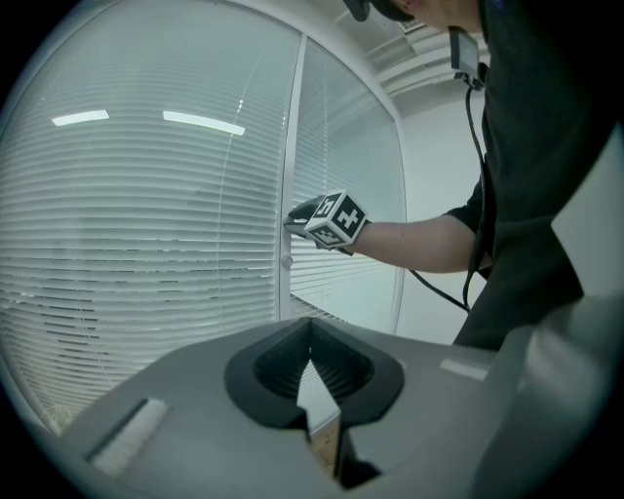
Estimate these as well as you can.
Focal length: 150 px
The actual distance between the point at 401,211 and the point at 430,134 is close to 646 millimetres.
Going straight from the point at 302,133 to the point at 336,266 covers 419 millimetres.
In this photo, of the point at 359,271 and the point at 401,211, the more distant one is the point at 401,211.
